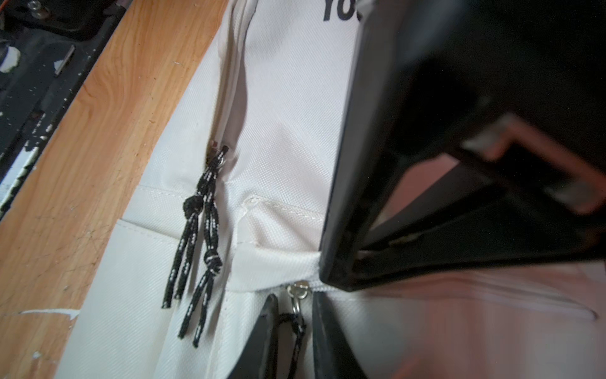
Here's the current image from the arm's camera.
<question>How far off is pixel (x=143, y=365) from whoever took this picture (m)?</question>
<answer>Depth: 0.110m.</answer>
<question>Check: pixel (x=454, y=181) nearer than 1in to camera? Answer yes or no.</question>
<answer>No</answer>
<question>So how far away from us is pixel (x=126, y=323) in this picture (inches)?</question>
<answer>It's roughly 4.6in from the lens.</answer>
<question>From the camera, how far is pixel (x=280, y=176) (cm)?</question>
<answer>Close to 12.8cm.</answer>
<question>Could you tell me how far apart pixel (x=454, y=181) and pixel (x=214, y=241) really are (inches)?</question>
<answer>approx 4.2in</answer>
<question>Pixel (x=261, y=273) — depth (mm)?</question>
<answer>It's roughly 96mm from the lens.</answer>
